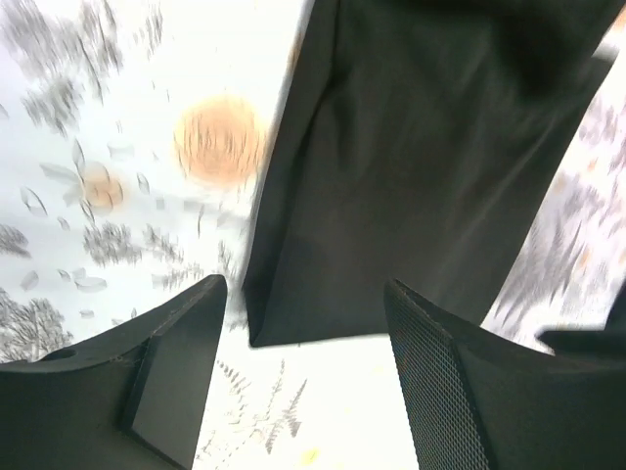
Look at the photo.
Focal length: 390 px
more remote of the surface at (76, 180) and the surface at (111, 303)	The surface at (111, 303)
camera range to the surface at (195, 16)	14.4cm
far object the surface at (81, 426) vs the surface at (99, 78)	The surface at (99, 78)
